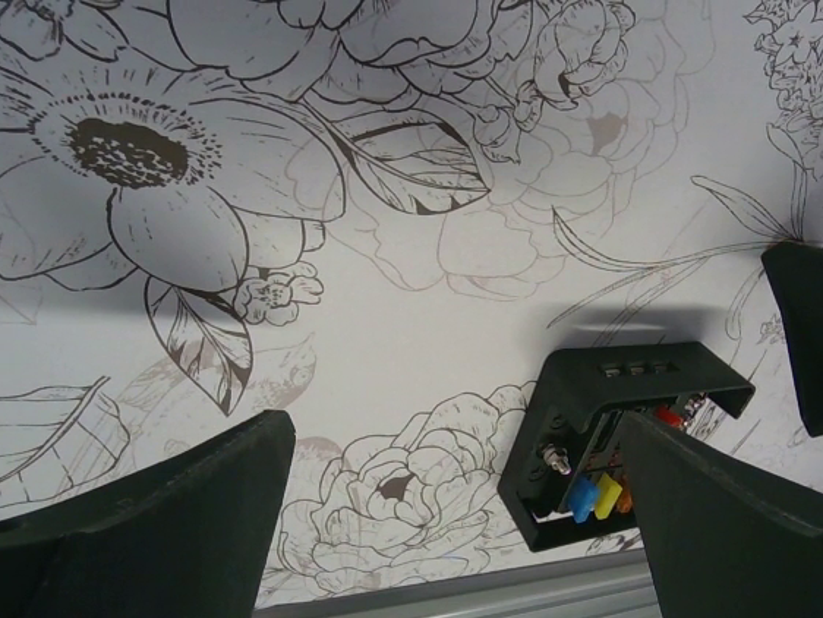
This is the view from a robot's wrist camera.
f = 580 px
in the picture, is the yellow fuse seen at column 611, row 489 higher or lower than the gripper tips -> Lower
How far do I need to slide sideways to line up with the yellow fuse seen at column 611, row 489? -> 7.0 cm to the right
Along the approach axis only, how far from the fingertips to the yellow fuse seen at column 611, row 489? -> About 2.9 cm
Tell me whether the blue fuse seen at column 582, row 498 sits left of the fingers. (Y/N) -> N
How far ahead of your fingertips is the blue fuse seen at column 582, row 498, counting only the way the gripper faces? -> About 2.5 cm
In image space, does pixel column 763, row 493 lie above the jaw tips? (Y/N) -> N
